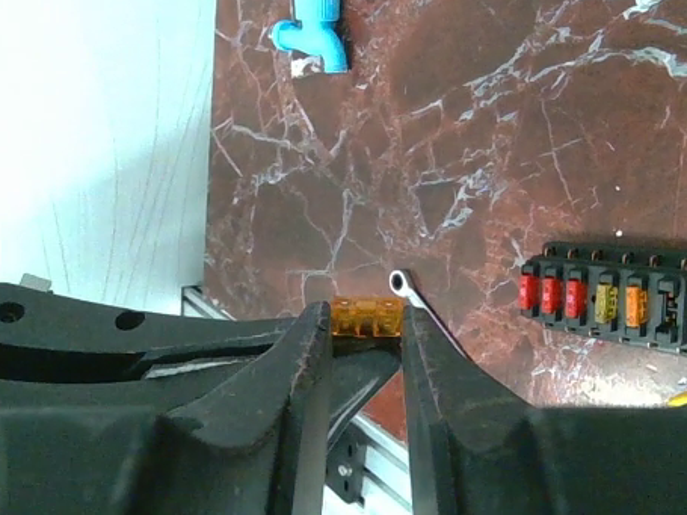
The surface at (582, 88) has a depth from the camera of 0.32 m.
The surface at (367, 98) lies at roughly 0.48 m from the camera.
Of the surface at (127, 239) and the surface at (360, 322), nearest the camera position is the surface at (360, 322).
